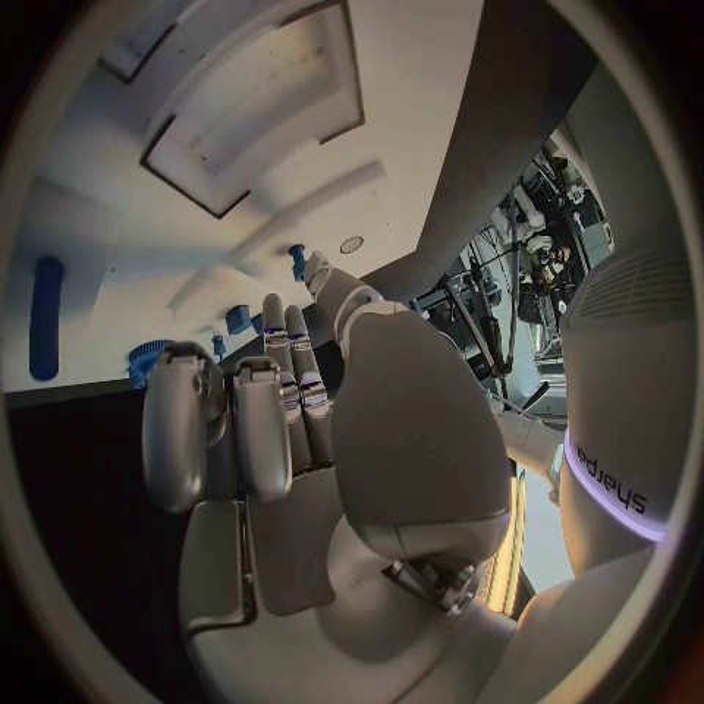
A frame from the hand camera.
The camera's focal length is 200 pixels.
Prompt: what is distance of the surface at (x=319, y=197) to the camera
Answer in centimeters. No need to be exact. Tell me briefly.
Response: From the viewpoint of this photo, the surface at (x=319, y=197) is 10 centimeters away.

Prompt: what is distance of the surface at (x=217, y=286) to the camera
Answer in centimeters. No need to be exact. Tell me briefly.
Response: From the viewpoint of this photo, the surface at (x=217, y=286) is 13 centimeters away.

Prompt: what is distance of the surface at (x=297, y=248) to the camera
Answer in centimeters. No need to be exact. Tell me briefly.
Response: From the viewpoint of this photo, the surface at (x=297, y=248) is 13 centimeters away.

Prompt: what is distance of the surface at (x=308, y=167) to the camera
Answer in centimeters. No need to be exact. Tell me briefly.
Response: From the viewpoint of this photo, the surface at (x=308, y=167) is 8 centimeters away.

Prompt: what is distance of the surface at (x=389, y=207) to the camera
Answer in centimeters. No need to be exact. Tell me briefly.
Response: From the viewpoint of this photo, the surface at (x=389, y=207) is 14 centimeters away.

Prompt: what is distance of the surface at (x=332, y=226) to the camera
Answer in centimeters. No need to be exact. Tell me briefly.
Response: From the viewpoint of this photo, the surface at (x=332, y=226) is 13 centimeters away.

